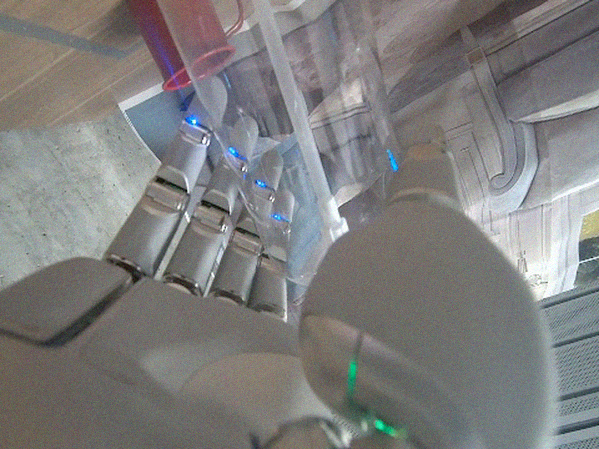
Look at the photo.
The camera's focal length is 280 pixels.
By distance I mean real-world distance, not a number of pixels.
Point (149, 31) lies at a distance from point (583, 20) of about 28.9 in.
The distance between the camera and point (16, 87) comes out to 11.6 in.
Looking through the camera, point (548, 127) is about 23.7 in away.
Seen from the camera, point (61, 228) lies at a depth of 16.8 in.
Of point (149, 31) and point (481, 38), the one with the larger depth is point (481, 38).
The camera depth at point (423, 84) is 24.9 in.
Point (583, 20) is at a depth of 22.4 in.
